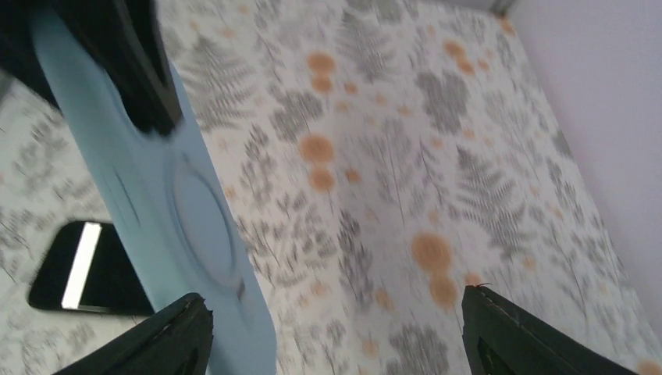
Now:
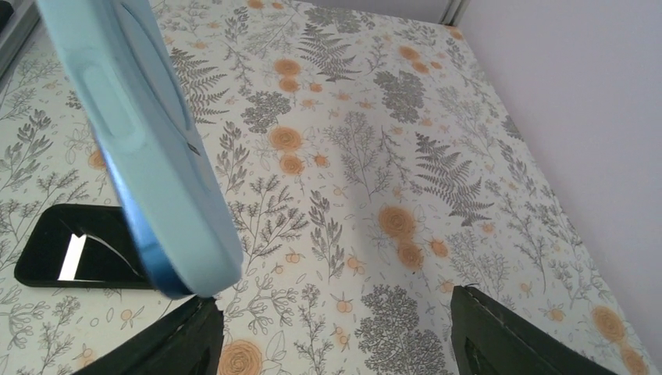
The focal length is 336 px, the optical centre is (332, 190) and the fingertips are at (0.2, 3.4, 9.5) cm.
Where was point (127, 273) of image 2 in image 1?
[143, 300]
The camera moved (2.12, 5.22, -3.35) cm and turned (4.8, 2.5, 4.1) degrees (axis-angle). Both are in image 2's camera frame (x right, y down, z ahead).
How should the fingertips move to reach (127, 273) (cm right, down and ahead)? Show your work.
Match in image 1: (143, 300)
Lens distortion: small
With the camera's turn undone = (143, 300) rotated by (-4.8, -2.5, -4.1) degrees = (126, 350)
Shift in y = 350 - 273 = 77 px
Pixels from centre = 350 - 190 = 160 px
Depth = (focal length × move down - pixels from centre × move ahead) / shift = (336 × 5.22 - 160 × (-3.35)) / 77 = (1753.92 - (-536)) / 77 = 2289.92 / 77 = 29.7 cm
Right of the camera ≈ -18.3 cm
Down from the camera ≈ 7.4 cm
Offset = (right, down, depth) - fingertips = (-18.3, 7.4, 29.7) - (0.2, 3.4, 9.5) = (-18.5, 4.0, 20.2) cm
Between the fingers? no
